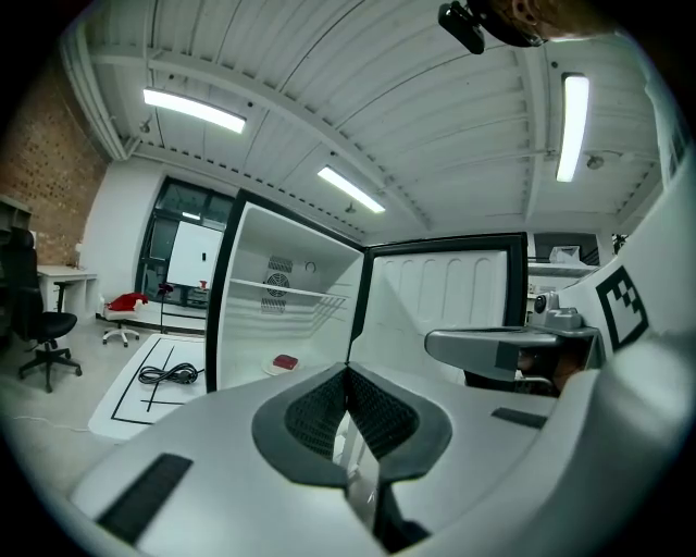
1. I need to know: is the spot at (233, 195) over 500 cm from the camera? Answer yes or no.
no
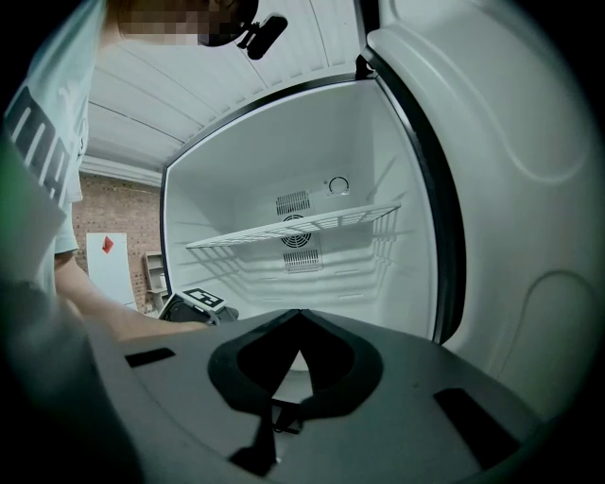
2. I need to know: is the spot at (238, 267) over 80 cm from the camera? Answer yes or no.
no
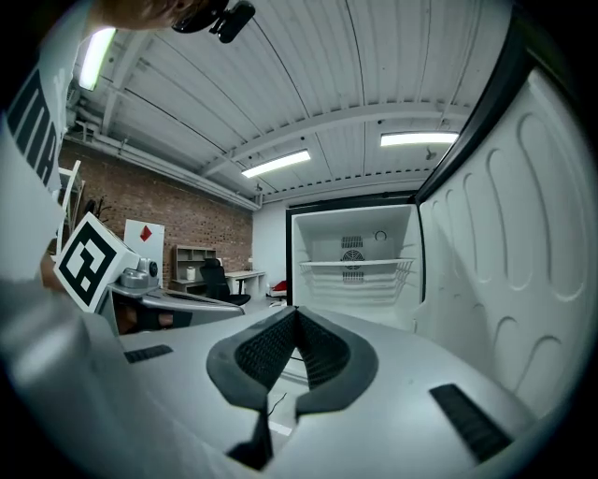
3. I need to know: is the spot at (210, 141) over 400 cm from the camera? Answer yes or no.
no
